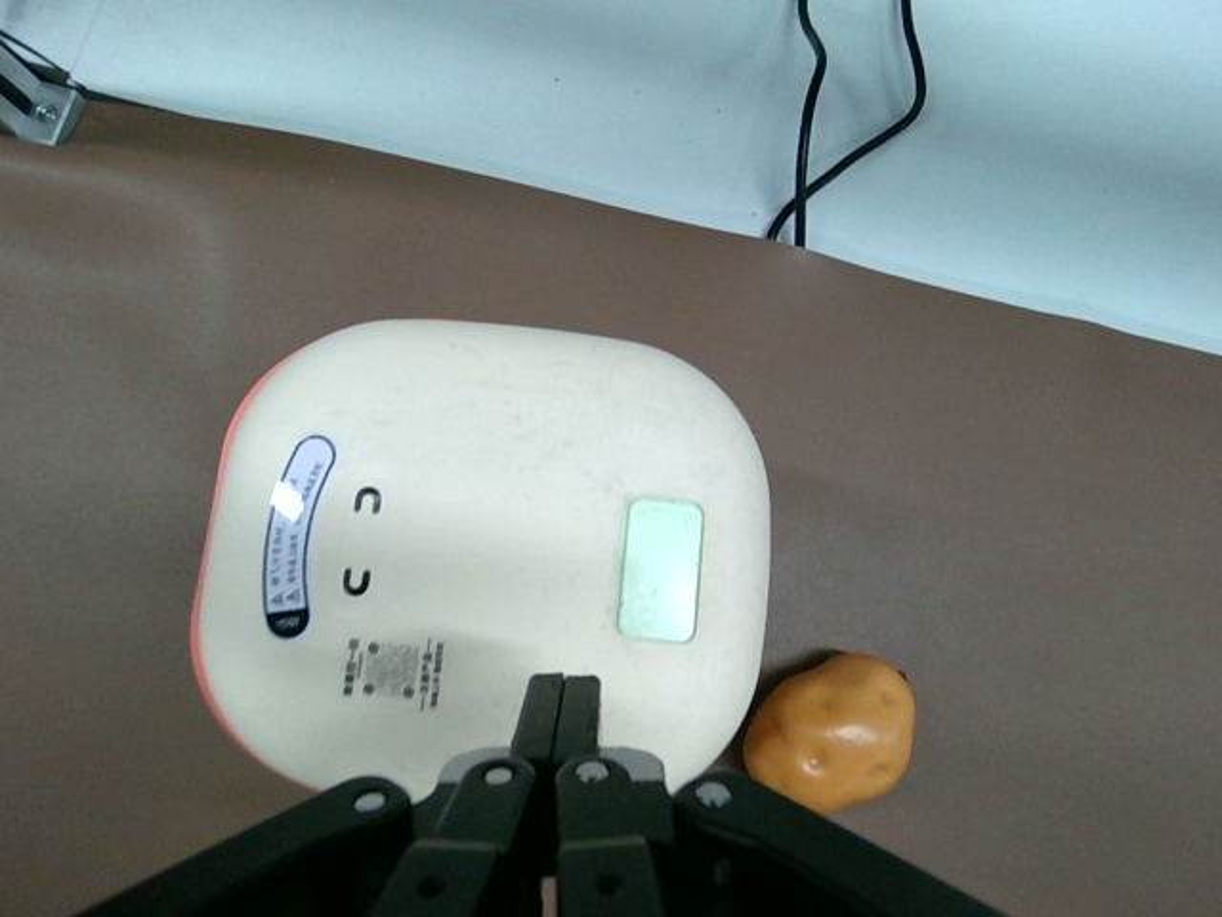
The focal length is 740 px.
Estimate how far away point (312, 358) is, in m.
0.256
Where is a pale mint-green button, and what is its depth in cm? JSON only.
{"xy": [663, 533], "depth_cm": 24.4}
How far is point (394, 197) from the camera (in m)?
0.418
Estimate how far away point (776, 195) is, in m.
0.444
